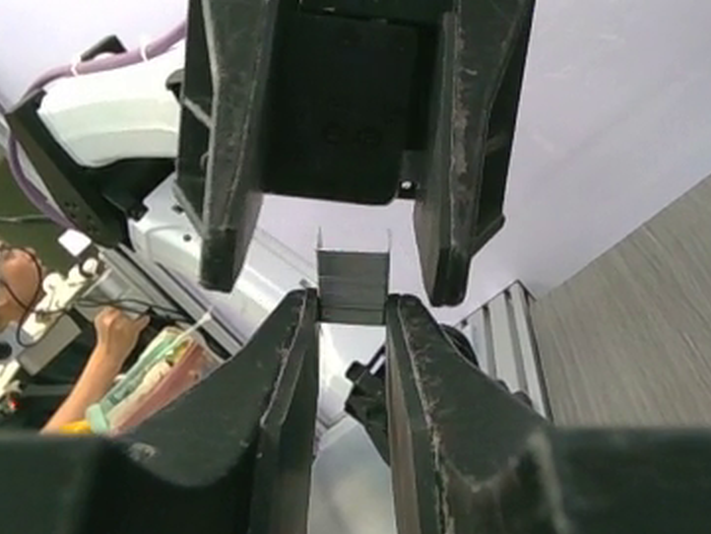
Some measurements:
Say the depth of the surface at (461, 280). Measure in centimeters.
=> 14.6
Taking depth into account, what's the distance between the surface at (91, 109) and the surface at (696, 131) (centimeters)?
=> 57.0
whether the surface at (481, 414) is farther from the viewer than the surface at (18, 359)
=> no
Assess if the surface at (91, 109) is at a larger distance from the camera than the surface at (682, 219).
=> no
